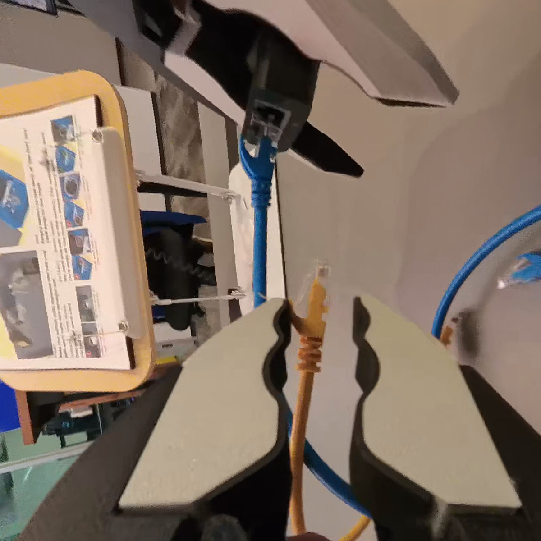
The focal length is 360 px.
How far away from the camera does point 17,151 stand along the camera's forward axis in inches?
18.70

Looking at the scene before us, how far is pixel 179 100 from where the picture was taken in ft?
12.881

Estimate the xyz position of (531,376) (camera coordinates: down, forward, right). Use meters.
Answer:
(0.058, 0.171, 0.143)

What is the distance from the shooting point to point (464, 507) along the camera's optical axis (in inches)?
2.02

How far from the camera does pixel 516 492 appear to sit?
2.05 inches

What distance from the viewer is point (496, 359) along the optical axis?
190 millimetres

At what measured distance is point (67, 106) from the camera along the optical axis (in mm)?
448

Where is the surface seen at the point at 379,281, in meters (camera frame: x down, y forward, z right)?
(0.012, 0.288, 0.092)

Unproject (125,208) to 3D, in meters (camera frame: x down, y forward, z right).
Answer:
(-0.056, 0.419, -0.142)

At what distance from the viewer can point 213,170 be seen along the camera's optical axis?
684 mm

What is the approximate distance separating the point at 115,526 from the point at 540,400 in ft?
0.670

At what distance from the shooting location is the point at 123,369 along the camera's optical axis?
42.6 cm

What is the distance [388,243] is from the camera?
0.908 feet

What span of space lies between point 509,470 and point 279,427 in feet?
0.147
